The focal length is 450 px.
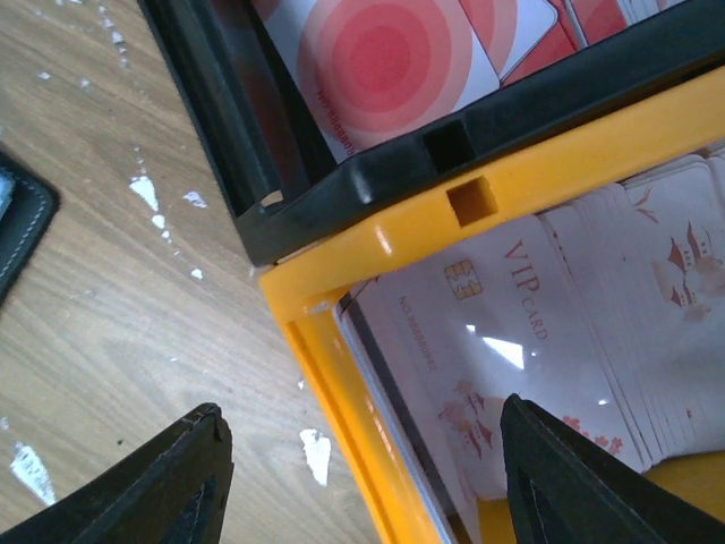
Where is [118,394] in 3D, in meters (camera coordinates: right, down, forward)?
(-0.095, 0.047, 0.170)

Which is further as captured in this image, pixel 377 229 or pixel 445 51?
pixel 445 51

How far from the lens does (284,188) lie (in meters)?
0.11

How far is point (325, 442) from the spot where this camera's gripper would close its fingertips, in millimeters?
77

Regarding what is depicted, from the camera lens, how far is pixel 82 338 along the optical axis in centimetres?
16.8

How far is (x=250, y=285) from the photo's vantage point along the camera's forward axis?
6.29 inches

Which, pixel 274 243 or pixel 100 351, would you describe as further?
pixel 100 351

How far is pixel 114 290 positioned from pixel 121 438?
0.192ft

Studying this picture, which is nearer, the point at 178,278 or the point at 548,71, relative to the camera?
the point at 548,71

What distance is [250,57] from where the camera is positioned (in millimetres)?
121

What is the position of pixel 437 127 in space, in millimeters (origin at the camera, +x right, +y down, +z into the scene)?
(12, -24, 72)

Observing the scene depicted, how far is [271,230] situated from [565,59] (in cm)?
6.9

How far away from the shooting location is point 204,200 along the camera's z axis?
0.516 feet

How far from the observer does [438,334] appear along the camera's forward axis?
144 millimetres

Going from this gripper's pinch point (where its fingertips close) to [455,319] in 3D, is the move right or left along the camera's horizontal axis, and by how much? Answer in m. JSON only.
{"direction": "right", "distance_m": 0.029}

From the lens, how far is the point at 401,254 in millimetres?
76

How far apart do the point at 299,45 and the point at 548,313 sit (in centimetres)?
11.2

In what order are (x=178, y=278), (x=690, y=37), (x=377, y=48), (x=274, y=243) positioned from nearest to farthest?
1. (x=690, y=37)
2. (x=274, y=243)
3. (x=377, y=48)
4. (x=178, y=278)

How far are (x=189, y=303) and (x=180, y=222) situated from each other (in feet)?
0.10

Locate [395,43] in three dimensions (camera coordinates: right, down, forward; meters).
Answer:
(0.009, -0.067, 0.129)

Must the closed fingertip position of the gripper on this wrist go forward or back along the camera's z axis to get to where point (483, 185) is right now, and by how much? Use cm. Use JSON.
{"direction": "back", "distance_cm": 2.3}

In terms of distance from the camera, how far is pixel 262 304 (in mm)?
160

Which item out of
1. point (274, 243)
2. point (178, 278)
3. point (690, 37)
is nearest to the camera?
point (690, 37)

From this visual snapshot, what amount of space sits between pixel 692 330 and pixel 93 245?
202 mm

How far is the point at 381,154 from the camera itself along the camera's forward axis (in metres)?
0.07

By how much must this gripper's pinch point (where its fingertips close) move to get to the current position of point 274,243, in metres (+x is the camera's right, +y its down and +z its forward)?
(-0.022, -0.040, 0.011)

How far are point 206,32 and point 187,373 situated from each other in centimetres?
11.6
